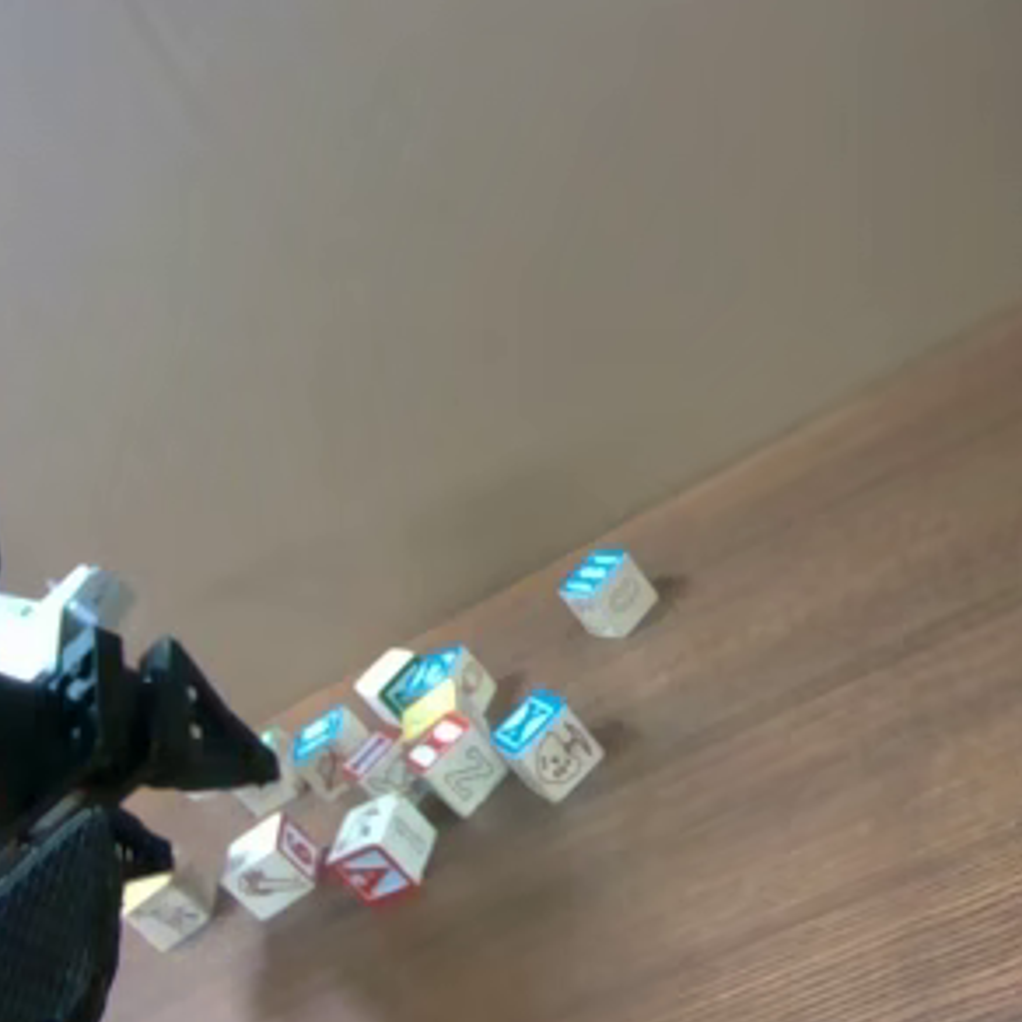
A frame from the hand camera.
How wide should I open the fingers to get around the whitish animal cube at (379, 855)?
Around 4.2 cm across.
what depth is the cream cube at (449, 747) at
Around 48.8 cm.
Quick one: depth of the whitish animal cube at (379, 855)?
46.5 cm.
